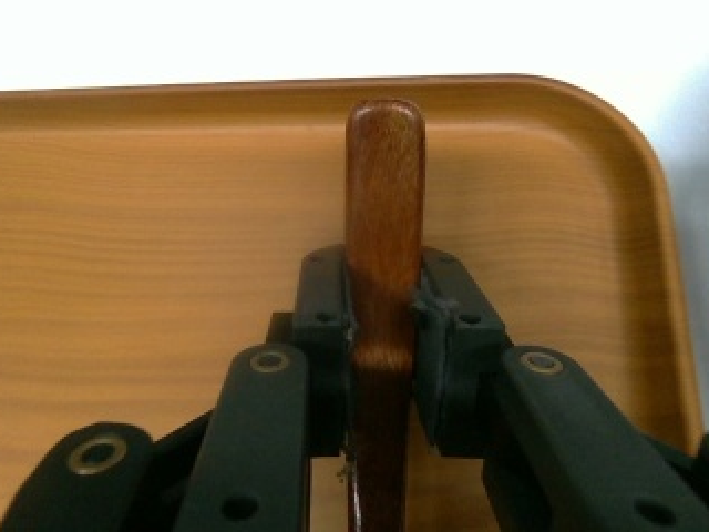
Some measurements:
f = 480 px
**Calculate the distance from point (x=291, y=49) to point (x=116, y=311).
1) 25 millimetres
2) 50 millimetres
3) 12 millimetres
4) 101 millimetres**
4) 101 millimetres

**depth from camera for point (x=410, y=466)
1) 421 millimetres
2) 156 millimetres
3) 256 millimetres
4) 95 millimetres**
4) 95 millimetres

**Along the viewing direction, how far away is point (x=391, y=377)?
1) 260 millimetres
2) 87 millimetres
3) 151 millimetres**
2) 87 millimetres

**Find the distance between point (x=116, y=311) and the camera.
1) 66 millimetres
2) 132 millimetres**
2) 132 millimetres

